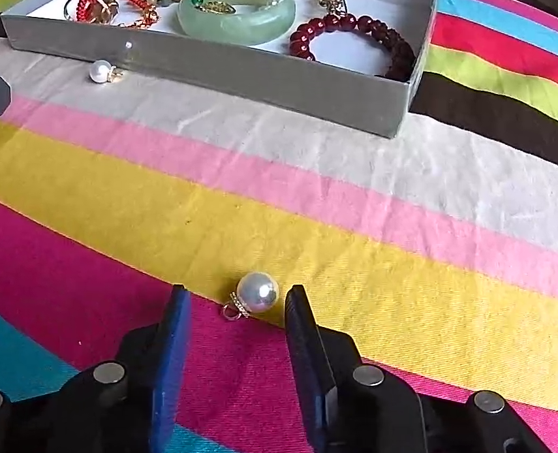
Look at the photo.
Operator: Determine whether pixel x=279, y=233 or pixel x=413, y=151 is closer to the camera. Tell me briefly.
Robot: Looks like pixel x=279, y=233.
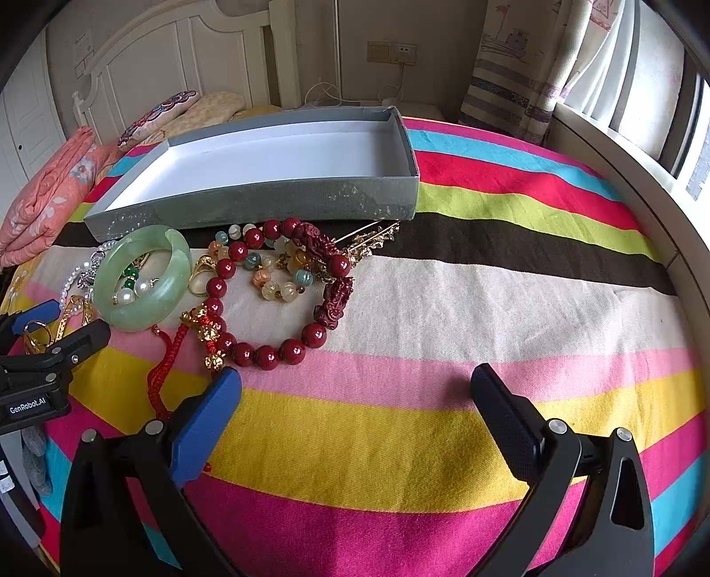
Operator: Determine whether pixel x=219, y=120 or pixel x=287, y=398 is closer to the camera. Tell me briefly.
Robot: Looks like pixel x=287, y=398.
